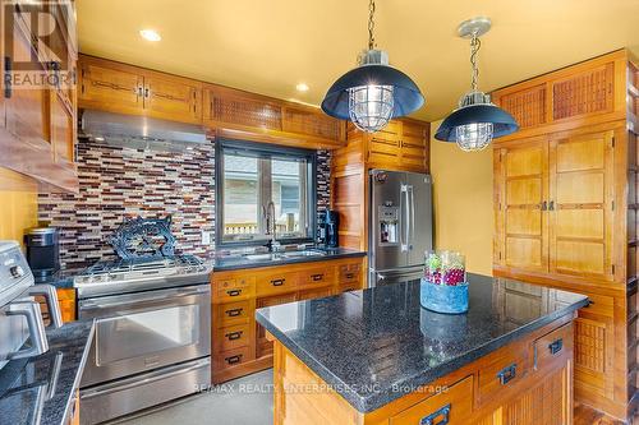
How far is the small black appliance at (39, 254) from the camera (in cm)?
202.1
